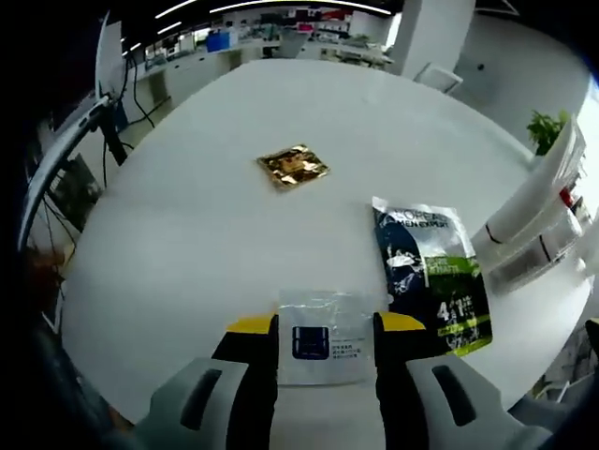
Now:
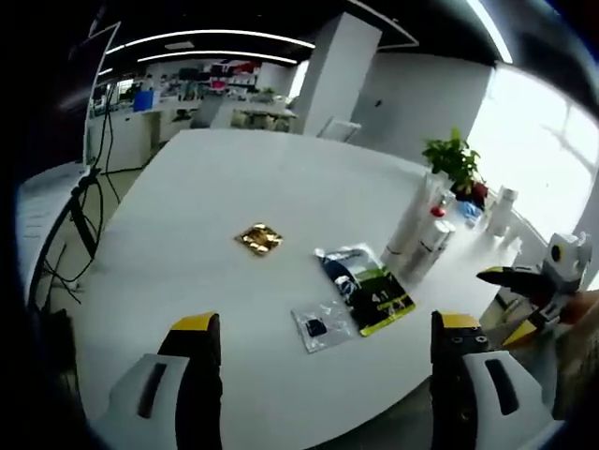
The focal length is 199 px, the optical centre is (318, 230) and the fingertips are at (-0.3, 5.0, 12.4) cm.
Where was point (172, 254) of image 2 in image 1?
[179, 178]
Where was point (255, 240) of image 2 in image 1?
[282, 166]
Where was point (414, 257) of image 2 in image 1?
[521, 258]
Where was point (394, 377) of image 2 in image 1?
out of view
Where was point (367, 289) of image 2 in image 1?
[436, 290]
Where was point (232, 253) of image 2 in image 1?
[248, 181]
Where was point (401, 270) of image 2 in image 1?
[495, 273]
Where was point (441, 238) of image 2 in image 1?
[569, 243]
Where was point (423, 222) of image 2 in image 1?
[546, 207]
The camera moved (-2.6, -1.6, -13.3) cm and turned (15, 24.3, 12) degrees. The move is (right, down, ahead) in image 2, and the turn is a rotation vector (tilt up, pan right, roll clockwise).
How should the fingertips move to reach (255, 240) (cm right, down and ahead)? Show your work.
In image 1: (282, 166)
Lens distortion: small
Corrected for the turn = (282, 166) rotated by (-15, -24.3, -12) degrees = (176, 233)
Parallax in x = 176 − 255 = -79 px
Pixels from centre = 176 − 318 = -142 px
Depth = (focal length × move right − pixels from centre × move ahead) / parallax = (199 × (-2.6) − (-142) × (-13.3)) / (-79) = (-517.4 − 1888.6) / (-79) = -2406 / (-79) = 30.5 cm
Right of the camera ≈ -10.2 cm
Down from the camera ≈ 1.6 cm
From the fingertips = (right, down, depth) − fingertips = (-10.2, 1.6, 30.5) − (-0.3, 5.0, 12.4) = (-9.9, -3.4, 18.1) cm
If I closed now, would that point be between the fingertips? no
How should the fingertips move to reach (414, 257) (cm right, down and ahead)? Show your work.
In image 1: (521, 258)
Lens distortion: too large to triangulate
Depth ≈ 30.4 cm
Right of the camera ≈ 16.0 cm
Down from the camera ≈ 4.5 cm
From the fingertips = (right, down, depth) − fingertips = (16.0, 4.5, 30.4) − (-0.3, 5.0, 12.4) = (16.3, -0.5, 18.0) cm
If I closed now, would that point be between the fingertips? no
